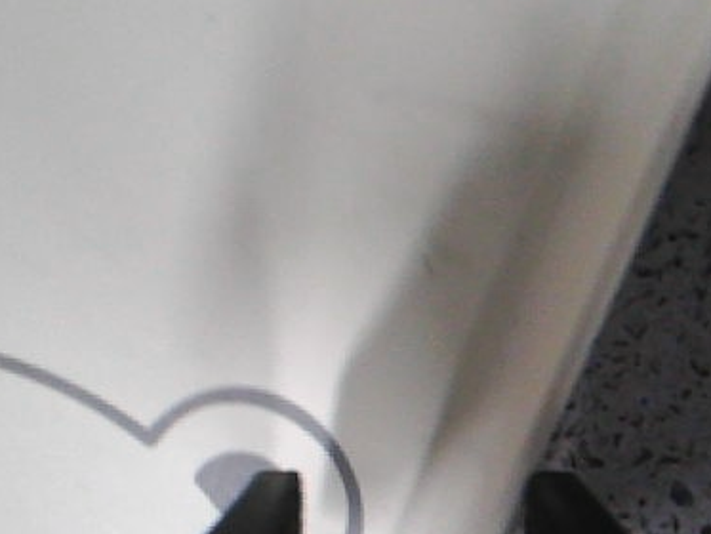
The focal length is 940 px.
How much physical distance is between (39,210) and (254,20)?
0.042 meters

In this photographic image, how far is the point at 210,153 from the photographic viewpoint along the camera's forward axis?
0.134 meters

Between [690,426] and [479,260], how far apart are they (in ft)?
0.124

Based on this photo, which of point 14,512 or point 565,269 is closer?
point 565,269

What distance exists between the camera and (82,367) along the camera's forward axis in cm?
14.3

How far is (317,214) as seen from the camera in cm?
13.2

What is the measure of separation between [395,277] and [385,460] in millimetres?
26

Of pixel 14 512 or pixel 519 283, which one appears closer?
pixel 519 283

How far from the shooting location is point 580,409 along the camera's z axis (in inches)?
5.22

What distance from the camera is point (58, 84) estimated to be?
0.449ft

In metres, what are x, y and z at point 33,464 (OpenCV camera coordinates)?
(-0.049, 0.030, 0.148)

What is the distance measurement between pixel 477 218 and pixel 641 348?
29 millimetres

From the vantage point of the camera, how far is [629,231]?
0.124 metres

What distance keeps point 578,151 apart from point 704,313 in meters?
0.029

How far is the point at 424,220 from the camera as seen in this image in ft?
0.422

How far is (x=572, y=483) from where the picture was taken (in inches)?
4.49

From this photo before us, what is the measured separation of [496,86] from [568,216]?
0.76 inches

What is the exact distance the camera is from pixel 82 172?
138 mm

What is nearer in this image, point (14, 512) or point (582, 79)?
point (582, 79)

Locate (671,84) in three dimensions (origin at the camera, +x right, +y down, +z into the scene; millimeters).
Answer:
(40, -23, 119)

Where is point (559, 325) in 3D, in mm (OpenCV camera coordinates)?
(27, 8, 126)
